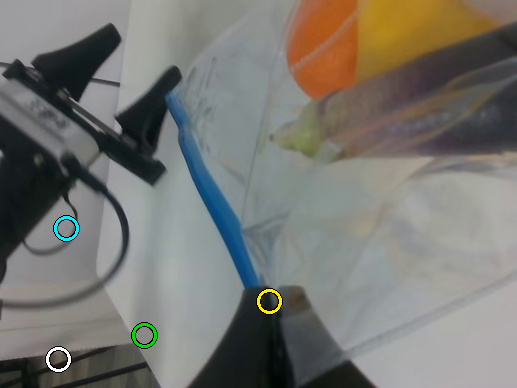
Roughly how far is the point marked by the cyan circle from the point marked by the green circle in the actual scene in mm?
About 343 mm, straight-line.

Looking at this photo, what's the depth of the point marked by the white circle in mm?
3499 mm, roughly.

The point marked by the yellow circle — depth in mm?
Around 105 mm.

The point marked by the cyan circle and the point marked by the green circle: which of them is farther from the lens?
It would be the point marked by the cyan circle.

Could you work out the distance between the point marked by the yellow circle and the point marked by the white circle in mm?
Looks like 3846 mm.

